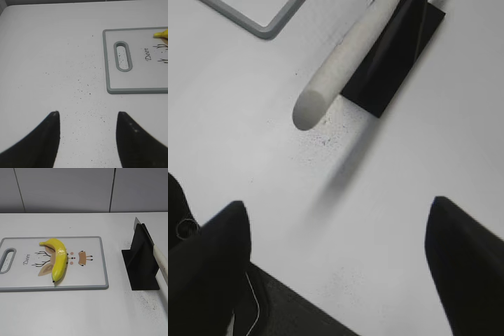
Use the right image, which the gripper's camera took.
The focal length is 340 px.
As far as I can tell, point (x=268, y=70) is 357 millimetres from the camera.
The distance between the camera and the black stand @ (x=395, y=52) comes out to 368 millimetres.
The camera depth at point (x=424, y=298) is 322 millimetres.
